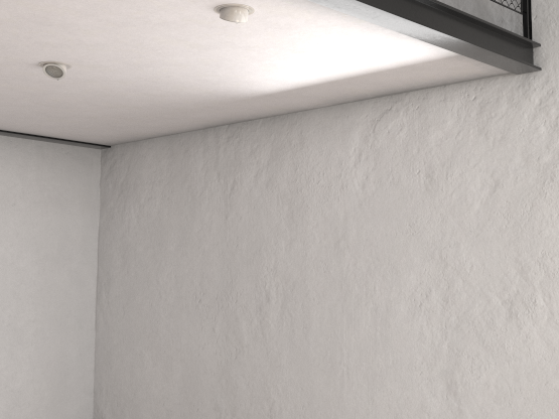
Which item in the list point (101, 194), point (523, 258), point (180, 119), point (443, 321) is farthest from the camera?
point (101, 194)

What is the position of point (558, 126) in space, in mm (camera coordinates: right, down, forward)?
(1507, -449, 4808)

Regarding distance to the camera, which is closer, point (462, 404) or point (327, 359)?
point (462, 404)

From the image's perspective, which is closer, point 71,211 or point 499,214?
point 499,214

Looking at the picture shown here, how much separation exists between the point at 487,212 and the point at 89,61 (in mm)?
2376

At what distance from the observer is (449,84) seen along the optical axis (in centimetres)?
529

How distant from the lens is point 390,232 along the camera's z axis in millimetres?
5542

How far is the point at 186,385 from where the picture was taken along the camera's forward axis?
266 inches

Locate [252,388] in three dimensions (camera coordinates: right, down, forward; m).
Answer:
(-0.19, 1.25, 6.28)

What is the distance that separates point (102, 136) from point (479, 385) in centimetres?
369

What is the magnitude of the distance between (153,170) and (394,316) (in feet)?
8.67

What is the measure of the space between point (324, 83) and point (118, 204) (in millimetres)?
2861

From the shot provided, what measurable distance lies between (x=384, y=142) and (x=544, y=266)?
1329mm

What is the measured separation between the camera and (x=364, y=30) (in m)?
4.21

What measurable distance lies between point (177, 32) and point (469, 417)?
2676 mm

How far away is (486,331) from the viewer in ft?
16.5

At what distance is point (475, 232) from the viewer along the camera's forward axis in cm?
512

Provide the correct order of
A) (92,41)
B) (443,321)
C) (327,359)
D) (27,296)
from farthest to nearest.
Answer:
(27,296), (327,359), (443,321), (92,41)

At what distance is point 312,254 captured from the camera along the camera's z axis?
235 inches

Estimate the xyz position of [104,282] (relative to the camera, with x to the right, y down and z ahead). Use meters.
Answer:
(-1.48, 0.62, 7.59)

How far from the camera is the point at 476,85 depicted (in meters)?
5.18

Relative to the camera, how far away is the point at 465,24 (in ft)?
14.6

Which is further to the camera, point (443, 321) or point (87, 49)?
point (443, 321)
